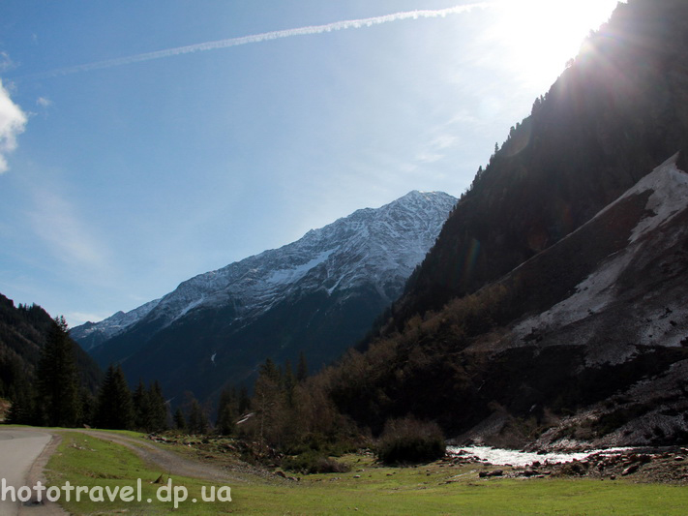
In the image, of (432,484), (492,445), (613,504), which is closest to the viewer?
(613,504)

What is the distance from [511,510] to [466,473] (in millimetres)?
17250

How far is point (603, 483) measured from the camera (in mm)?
21332

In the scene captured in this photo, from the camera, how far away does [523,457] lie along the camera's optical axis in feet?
130

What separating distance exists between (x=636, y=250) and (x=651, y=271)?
9829mm

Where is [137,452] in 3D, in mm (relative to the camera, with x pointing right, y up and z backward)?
(-15624, -14773, -34408)

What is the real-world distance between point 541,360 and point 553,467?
127ft

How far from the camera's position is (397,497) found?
22214 mm

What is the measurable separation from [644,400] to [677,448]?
12.2 meters

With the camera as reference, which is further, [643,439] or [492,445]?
[492,445]

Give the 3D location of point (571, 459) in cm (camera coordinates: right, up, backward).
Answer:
(1742, -1541, -3378)

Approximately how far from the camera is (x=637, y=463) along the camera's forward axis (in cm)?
2468

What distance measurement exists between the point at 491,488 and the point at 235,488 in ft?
43.8

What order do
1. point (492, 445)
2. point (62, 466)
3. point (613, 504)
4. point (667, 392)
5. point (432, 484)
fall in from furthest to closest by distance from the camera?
point (492, 445)
point (667, 392)
point (432, 484)
point (62, 466)
point (613, 504)

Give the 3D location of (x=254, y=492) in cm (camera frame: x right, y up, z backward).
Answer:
(-424, -1120, -2151)

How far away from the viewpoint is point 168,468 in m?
29.7

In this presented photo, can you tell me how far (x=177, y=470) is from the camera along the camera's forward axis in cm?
2930

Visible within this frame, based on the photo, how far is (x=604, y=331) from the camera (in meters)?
60.4

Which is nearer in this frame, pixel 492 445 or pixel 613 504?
pixel 613 504

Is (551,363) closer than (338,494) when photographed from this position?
No

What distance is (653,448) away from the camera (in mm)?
31491

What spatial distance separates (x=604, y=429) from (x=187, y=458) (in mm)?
36064

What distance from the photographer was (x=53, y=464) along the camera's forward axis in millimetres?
21094
